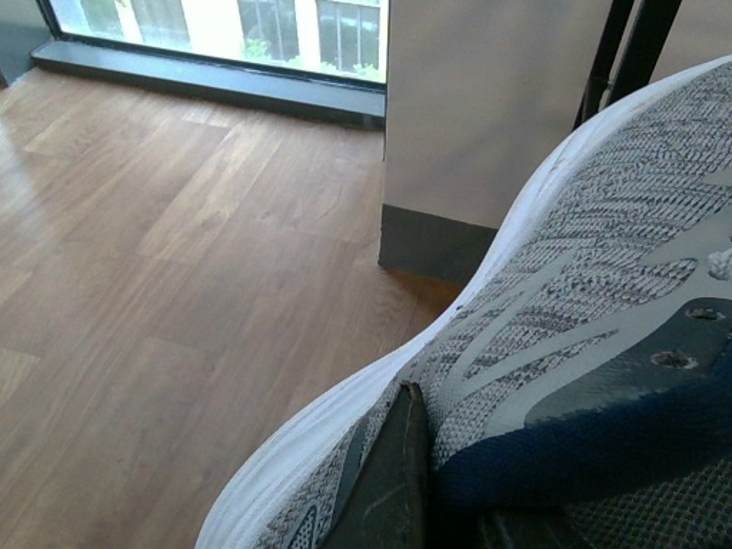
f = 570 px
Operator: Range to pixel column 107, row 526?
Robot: 62.5 cm
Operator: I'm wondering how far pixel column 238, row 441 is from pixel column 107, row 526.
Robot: 16.3 cm
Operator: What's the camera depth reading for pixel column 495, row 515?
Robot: 6.6 cm
